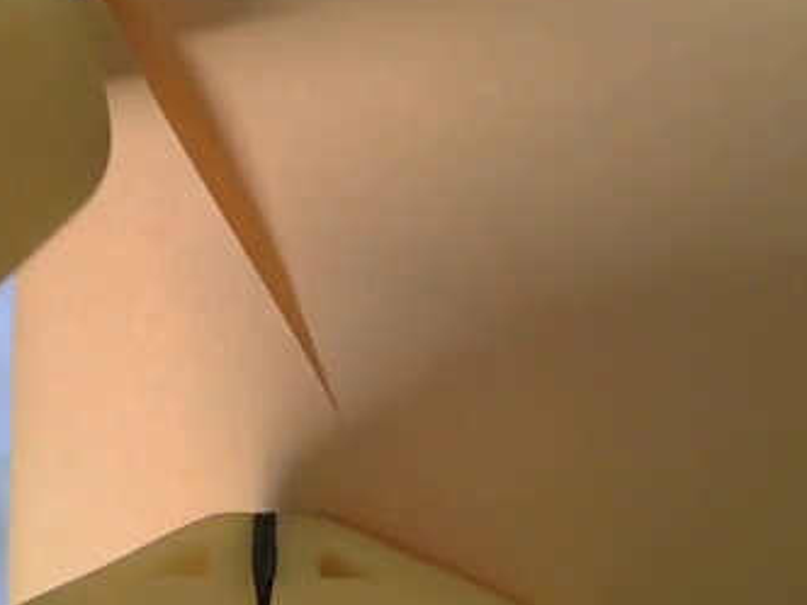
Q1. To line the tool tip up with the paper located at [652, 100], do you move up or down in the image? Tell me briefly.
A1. Looks like up.

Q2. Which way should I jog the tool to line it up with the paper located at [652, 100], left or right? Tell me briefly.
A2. Right!

